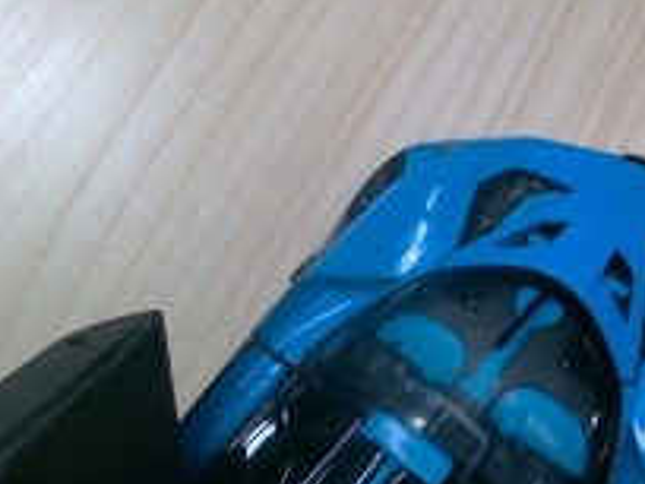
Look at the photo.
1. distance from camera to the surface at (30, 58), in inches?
6.8 in
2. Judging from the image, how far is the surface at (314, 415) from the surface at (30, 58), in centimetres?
12.4 cm
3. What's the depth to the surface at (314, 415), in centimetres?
8.9 cm
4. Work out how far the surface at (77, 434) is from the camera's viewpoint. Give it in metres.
0.070 m
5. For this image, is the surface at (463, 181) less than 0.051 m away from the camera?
no
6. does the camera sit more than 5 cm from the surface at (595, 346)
yes
